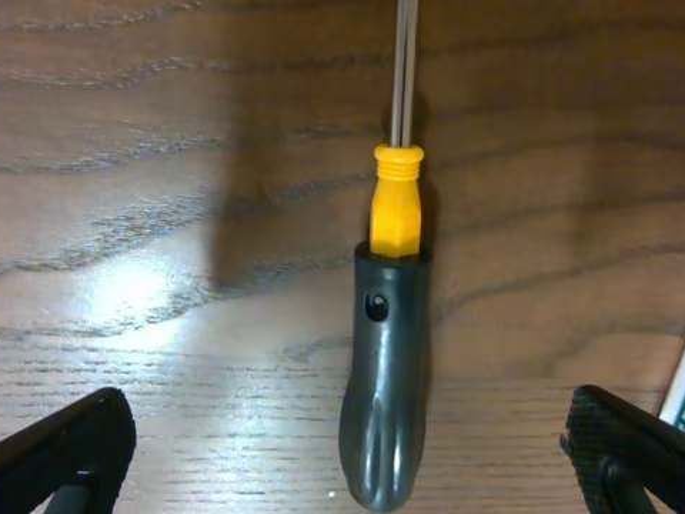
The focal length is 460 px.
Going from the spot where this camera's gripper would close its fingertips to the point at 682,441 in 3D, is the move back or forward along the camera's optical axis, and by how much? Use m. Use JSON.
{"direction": "back", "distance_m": 0.027}

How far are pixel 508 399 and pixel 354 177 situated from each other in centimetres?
8.0

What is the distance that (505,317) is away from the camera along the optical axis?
0.410 feet

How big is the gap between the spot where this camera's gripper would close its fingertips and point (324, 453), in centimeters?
5.5

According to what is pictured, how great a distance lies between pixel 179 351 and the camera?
5.05 inches

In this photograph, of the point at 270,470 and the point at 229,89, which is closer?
the point at 229,89

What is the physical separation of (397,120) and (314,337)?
0.201 ft

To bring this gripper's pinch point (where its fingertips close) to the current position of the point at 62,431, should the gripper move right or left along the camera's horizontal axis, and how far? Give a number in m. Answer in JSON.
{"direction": "left", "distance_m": 0.045}

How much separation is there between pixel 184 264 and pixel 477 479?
0.112m

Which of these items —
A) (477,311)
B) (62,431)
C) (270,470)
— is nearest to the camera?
(62,431)

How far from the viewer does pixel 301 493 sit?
0.149m

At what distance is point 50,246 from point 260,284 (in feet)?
0.175

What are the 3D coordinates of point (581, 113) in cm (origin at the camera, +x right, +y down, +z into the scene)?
(5.4, -3.3, 10.5)

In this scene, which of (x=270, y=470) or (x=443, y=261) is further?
(x=270, y=470)

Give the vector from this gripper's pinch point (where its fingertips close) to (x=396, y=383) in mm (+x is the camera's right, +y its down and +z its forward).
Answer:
(13, -4, 15)

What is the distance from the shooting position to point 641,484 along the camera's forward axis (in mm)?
74

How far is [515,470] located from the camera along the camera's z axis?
14.7 centimetres

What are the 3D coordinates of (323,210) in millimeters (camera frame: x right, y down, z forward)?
(-5, -11, 113)

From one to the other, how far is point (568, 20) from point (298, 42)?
0.189 ft

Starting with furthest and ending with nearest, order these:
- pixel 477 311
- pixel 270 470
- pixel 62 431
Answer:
pixel 270 470
pixel 477 311
pixel 62 431

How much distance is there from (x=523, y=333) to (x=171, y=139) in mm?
103

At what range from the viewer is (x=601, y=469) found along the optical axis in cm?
8.4

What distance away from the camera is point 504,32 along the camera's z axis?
98 mm

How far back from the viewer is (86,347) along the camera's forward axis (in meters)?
0.127

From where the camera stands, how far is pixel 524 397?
13.6 centimetres

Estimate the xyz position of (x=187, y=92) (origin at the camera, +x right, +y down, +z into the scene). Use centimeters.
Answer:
(-3.4, -3.7, 10.2)

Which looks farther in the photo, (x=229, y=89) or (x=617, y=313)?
(x=617, y=313)
